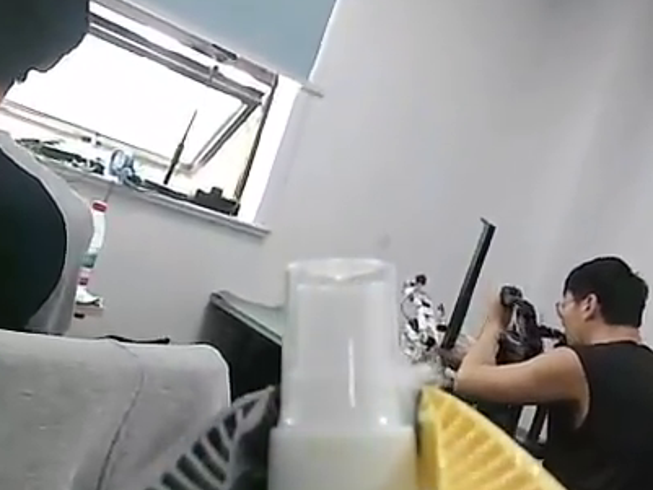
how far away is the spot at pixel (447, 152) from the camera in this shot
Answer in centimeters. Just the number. 302.3
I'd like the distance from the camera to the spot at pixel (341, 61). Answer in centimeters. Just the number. 264.3
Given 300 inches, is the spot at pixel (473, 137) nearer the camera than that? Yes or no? Yes.
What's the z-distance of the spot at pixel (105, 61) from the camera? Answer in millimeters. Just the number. 2254
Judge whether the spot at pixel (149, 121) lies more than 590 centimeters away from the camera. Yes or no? No.
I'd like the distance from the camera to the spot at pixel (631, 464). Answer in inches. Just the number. 52.6
